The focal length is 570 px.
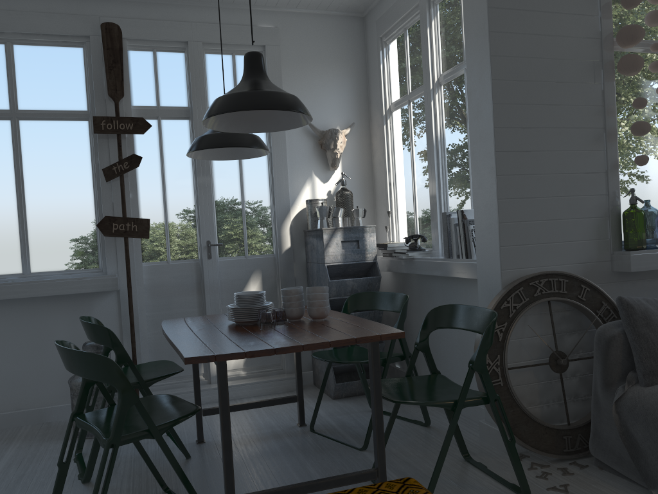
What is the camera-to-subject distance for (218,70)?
17.7 ft

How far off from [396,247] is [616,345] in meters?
2.18

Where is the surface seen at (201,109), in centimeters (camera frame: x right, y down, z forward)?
(-118, -137, 526)

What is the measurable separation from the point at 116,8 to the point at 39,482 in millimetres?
3898

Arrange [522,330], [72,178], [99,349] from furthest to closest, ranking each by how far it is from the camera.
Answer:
1. [72,178]
2. [99,349]
3. [522,330]

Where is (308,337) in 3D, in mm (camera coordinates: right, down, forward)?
(-105, 413, 2942)

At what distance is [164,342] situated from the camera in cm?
525

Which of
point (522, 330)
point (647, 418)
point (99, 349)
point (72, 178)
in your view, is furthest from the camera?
point (72, 178)

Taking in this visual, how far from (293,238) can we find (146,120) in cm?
173

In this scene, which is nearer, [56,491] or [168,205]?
[56,491]

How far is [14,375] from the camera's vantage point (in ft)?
15.8

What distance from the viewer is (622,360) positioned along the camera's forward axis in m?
3.25

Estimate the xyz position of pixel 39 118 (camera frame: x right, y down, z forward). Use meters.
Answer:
(-2.49, -1.20, 4.91)

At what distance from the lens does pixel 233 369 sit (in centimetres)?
545

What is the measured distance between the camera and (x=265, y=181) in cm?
554

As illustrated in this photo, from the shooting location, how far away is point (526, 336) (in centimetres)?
364

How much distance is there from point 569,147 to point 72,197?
13.2ft

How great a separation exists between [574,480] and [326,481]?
1.43 meters

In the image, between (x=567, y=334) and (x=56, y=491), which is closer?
(x=56, y=491)

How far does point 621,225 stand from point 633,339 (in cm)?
108

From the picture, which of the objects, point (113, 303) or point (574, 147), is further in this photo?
point (113, 303)

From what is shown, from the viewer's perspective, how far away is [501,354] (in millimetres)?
3441

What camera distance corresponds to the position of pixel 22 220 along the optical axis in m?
4.87
